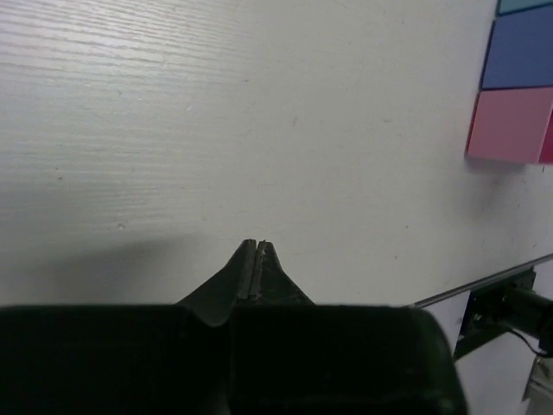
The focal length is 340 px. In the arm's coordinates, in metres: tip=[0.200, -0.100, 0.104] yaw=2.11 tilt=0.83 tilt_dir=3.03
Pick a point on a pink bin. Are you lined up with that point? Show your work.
Pink bin: at (513, 118)
Spot straight below the gripper: (184, 205)
Offset right in the image: about 0.332 m
Offset up in the image: about 0.056 m
Image right, in the arm's axes = (cos(yaw), sin(yaw)) = (cos(2.11), sin(2.11)) = (-0.513, 0.858)
Image up, in the arm's axes = (-sin(yaw), cos(yaw)) = (-0.858, -0.513)
Move = offset right * image right + offset up * image up = 0.332 * (-0.513, 0.858) + 0.056 * (-0.858, -0.513) = (-0.218, 0.256) m
New position = tip + move = (0.200, -0.100) + (-0.218, 0.256) = (-0.018, 0.156) m
Distance to move = sqrt((-0.218)^2 + 0.256^2) = 0.336 m
Lined up (within 0.02 m)? 0.336 >= 0.02, so no
